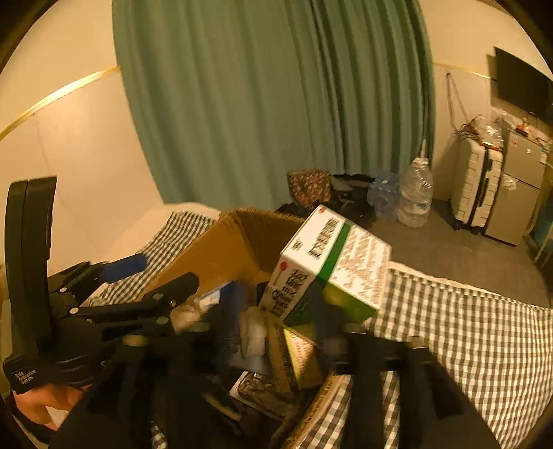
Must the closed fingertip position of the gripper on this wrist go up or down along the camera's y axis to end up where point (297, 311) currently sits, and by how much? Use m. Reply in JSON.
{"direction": "down", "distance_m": 0.024}

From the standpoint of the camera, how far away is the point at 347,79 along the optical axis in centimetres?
137.9

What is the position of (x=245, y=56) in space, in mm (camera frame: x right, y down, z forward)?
(-169, -918, 840)

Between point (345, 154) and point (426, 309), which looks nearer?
point (426, 309)

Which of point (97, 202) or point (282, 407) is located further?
point (97, 202)

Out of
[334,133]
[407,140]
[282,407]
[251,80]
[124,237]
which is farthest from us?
[334,133]

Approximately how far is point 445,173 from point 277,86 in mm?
1433

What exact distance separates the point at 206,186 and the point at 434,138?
1.640m

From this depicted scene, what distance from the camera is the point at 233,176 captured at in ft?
3.272

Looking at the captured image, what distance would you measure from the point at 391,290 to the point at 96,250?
0.807m

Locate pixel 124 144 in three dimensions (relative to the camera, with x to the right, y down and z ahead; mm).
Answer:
(-492, -275, 513)

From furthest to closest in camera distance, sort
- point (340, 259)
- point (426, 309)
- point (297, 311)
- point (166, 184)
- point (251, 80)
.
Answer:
point (251, 80) → point (166, 184) → point (426, 309) → point (297, 311) → point (340, 259)

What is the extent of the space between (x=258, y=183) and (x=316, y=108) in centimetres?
89.2

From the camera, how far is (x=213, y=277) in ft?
1.024

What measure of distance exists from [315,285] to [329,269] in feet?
0.043

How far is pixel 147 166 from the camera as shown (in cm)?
60.9

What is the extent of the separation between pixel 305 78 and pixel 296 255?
162.8 cm

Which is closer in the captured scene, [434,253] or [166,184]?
[166,184]

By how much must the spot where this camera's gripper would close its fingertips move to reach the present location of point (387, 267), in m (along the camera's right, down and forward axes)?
(0.076, -0.010, 0.006)

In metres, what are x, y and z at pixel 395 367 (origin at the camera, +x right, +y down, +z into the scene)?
(0.048, 0.057, 0.064)

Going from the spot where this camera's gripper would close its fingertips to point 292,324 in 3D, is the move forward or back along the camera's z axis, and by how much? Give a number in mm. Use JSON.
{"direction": "forward", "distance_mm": 37}

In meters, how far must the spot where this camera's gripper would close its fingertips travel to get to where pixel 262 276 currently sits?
0.240

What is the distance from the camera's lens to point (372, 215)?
1.338 meters

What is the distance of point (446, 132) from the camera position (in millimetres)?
1102

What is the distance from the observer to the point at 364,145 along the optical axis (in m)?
1.665

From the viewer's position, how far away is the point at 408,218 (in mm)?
1211

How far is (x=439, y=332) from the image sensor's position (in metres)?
0.212
